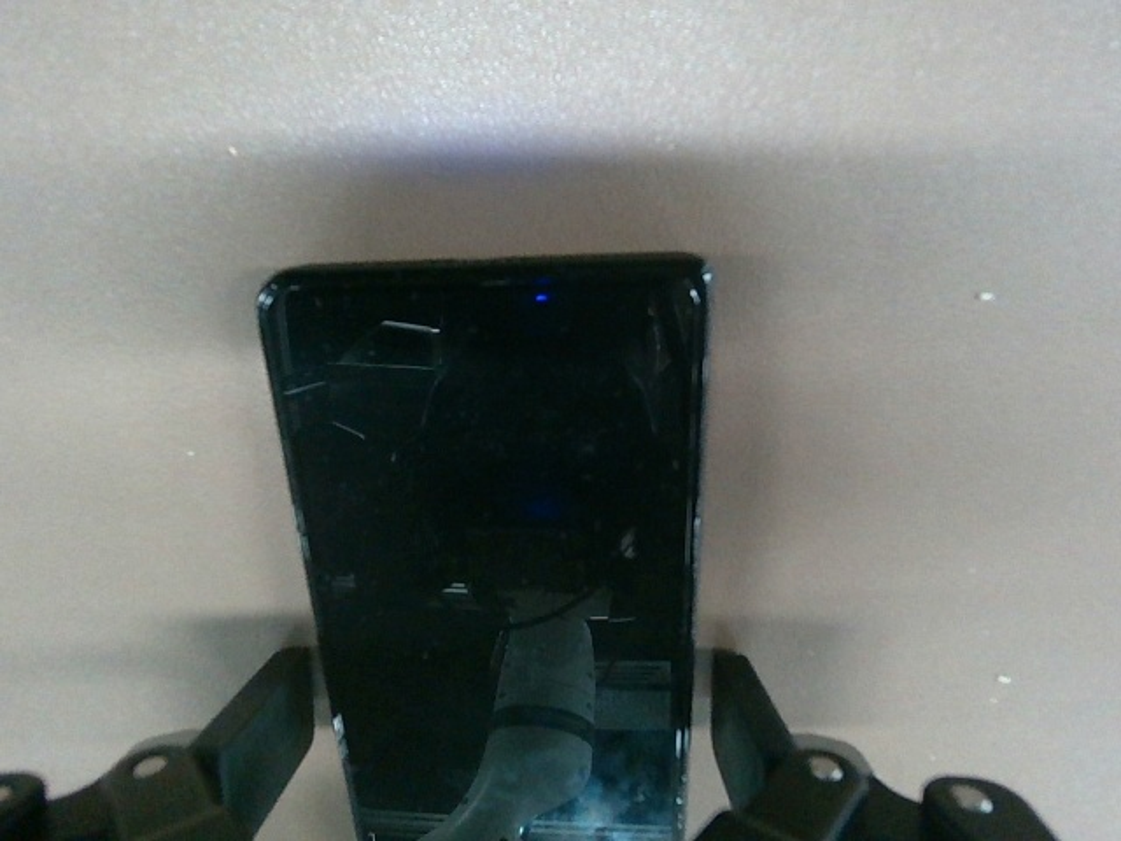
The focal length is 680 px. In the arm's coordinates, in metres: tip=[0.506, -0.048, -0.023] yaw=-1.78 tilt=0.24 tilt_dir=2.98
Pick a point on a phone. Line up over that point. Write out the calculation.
Phone: pixel (487, 419)
Where the gripper would land: (520, 670)
Offset right in the picture ≈ -0.002 m
Offset up in the picture ≈ 0.075 m
Picture right, in the arm's axes = (cos(yaw), sin(yaw)) = (cos(-1.78), sin(-1.78)) = (-0.208, -0.978)
Picture up, in the arm's axes = (-sin(yaw), cos(yaw)) = (0.978, -0.208)
Move = offset right · picture right + offset up · picture up = -0.002 · (-0.208, -0.978) + 0.075 · (0.978, -0.208) = (0.074, -0.014) m
Target = tip + move = (0.506, -0.048) + (0.074, -0.014) = (0.580, -0.062) m
Distance to move = √(0.074² + (-0.014)²) = 0.075 m
Lined up already (within 0.02 m)? 0.075 ≥ 0.02, so no
